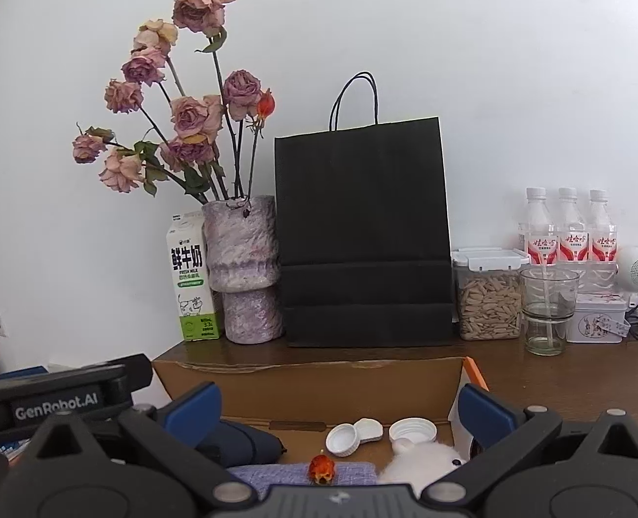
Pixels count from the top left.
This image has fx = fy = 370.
From where the camera is, is point x=232, y=452 the more distant one compared to point x=356, y=84? (Y/N)
N

Could you tell me how far apart point x=299, y=141 and point x=444, y=82 really are? A rough figure will do. Don't use digits.
twenty-seven centimetres

Let me know the depth of point x=185, y=370. A rough figure will do. Don't use digits.
thirty-five centimetres

Out of point x=299, y=141 and point x=39, y=282, which is closer in?
point x=299, y=141

Depth of point x=444, y=82 from the viewer? A rough figure will do. Don't use digits.
fifty-five centimetres

Along the viewing direction, how far away is point x=311, y=199? A rough figure will do. Don't use digits.
fifty-four centimetres

